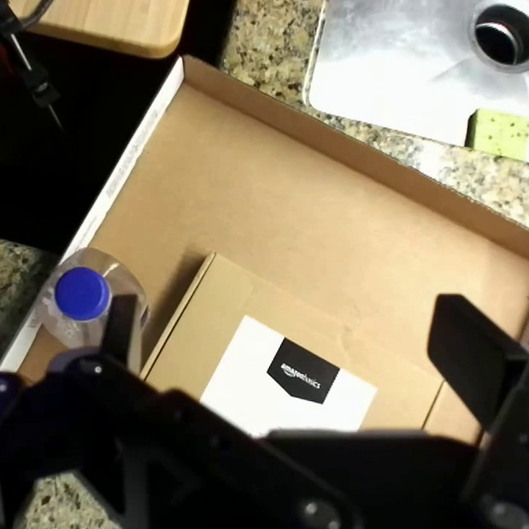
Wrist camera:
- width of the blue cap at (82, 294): 3.1 cm
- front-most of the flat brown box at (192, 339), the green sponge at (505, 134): the flat brown box
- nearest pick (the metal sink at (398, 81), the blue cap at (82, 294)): the blue cap
